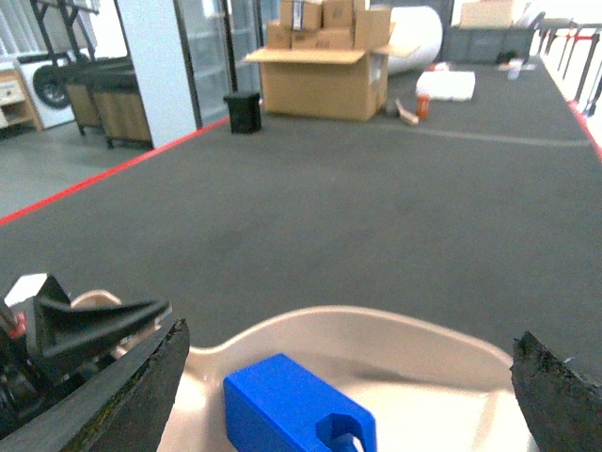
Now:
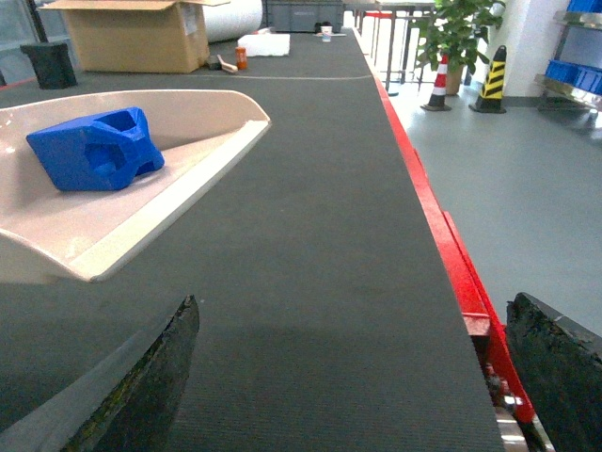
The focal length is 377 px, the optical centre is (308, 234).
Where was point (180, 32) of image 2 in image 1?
[364, 81]
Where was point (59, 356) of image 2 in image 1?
out of view
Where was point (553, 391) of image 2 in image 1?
on the gripper
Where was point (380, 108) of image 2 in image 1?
out of view
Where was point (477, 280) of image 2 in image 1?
out of view
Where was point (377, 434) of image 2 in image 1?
out of view
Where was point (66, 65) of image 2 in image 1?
[256, 114]
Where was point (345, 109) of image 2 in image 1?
[563, 200]
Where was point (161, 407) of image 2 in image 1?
on the gripper
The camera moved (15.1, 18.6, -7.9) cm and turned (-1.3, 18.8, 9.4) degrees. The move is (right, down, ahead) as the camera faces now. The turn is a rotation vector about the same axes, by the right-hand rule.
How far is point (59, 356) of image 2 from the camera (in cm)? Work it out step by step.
Same point in image 1: out of view, so can't triangulate
Depth by eye ~ 35.6 cm
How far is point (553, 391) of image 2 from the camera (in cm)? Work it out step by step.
Same point in image 1: it moves with the camera, so can't triangulate
Depth by eye ~ 8.1 cm
